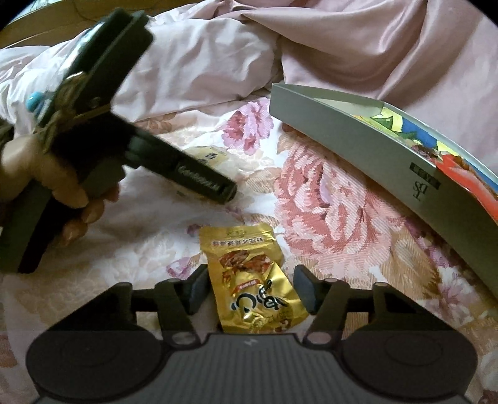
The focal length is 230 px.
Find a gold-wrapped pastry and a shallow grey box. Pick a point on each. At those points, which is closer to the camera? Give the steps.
Gold-wrapped pastry: pixel (256, 299), depth ≈ 11.8 cm
Shallow grey box: pixel (322, 114), depth ≈ 17.0 cm
Depths: 11.8 < 17.0
Closer: gold-wrapped pastry
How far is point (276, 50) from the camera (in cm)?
33.8
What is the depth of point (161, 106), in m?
0.305
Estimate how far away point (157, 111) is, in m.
0.304
